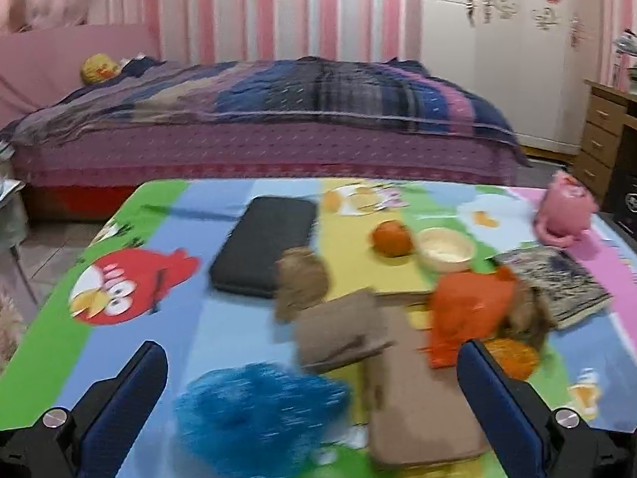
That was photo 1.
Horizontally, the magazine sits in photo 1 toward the right.
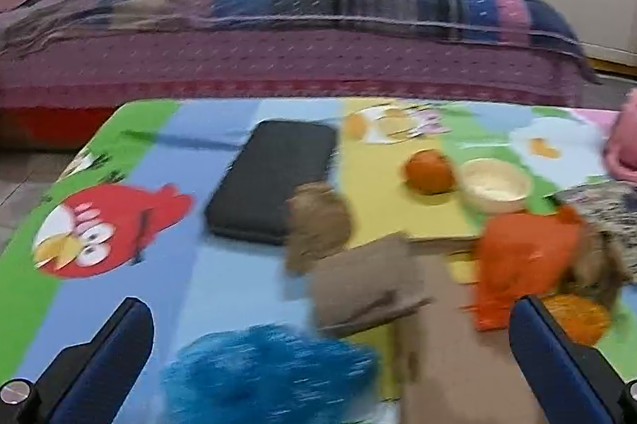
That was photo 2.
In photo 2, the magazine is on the right.
